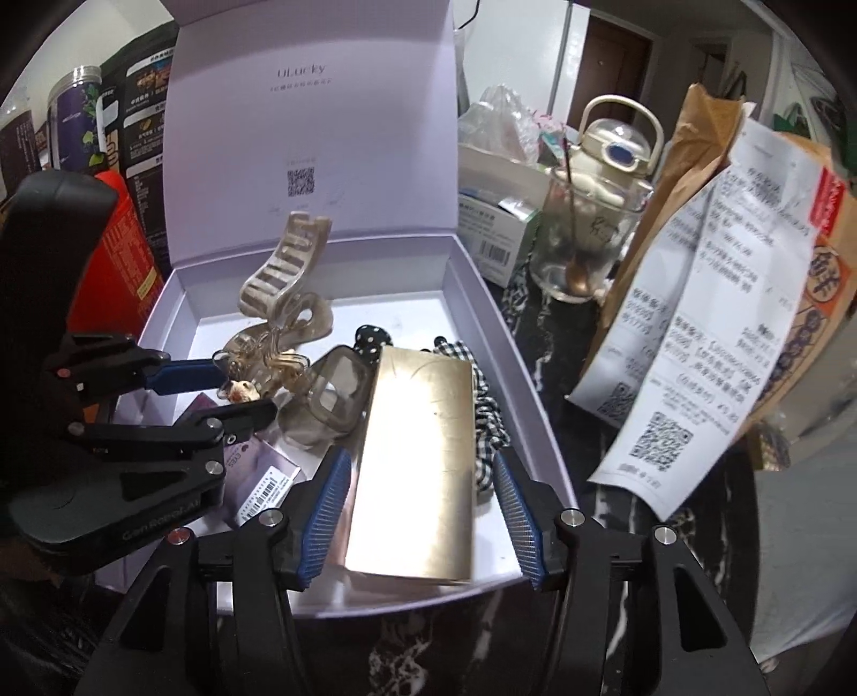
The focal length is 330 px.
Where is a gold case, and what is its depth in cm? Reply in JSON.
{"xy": [418, 461], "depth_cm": 12.1}
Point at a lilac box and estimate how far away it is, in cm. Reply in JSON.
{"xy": [482, 300], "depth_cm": 19.7}
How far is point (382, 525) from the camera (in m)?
0.104
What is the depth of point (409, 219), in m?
0.220
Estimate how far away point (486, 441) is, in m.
0.163
